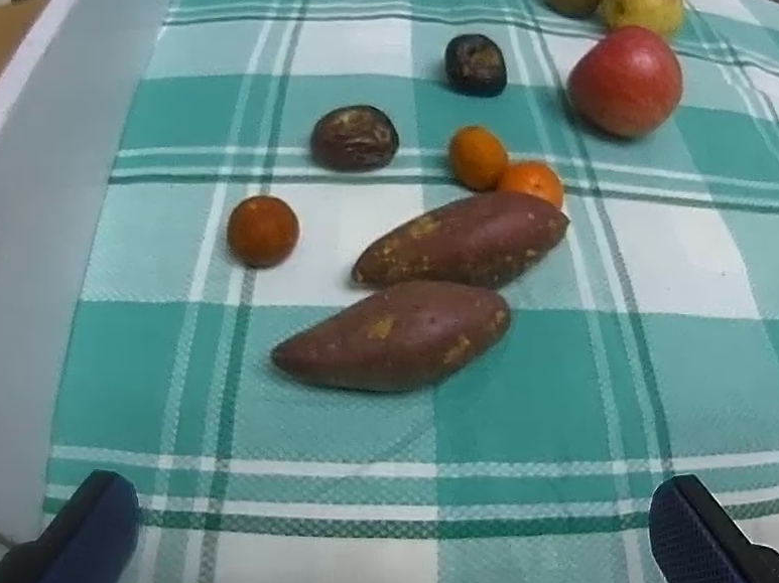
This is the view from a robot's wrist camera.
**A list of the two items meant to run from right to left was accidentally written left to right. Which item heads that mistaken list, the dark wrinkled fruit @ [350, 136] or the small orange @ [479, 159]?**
the dark wrinkled fruit

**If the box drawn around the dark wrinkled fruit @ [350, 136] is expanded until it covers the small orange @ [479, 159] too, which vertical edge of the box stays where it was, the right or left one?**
left

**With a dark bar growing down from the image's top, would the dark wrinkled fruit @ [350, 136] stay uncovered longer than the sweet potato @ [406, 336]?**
no

